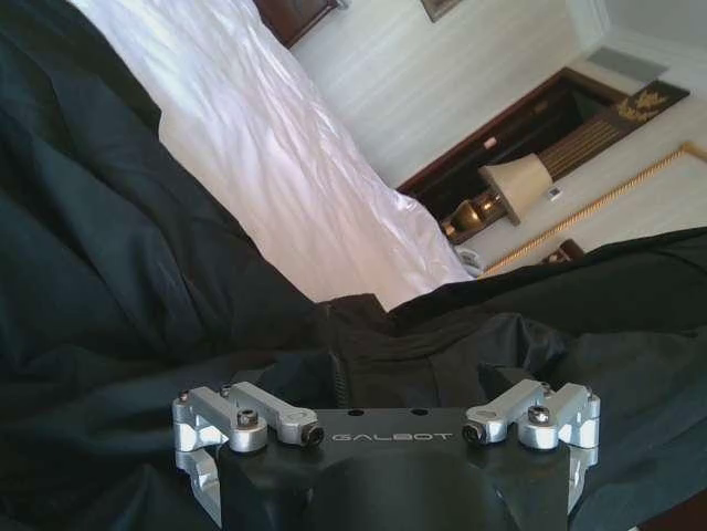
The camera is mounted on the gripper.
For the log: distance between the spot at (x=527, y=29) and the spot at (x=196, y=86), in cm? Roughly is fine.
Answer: Around 364 cm
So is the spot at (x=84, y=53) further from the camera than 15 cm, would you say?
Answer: Yes
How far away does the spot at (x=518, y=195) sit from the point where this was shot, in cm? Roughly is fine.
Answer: Around 262 cm
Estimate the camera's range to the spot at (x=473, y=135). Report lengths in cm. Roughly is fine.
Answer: Around 382 cm
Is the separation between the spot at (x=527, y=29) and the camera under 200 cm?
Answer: No
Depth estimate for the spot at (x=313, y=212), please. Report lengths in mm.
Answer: Around 718 mm
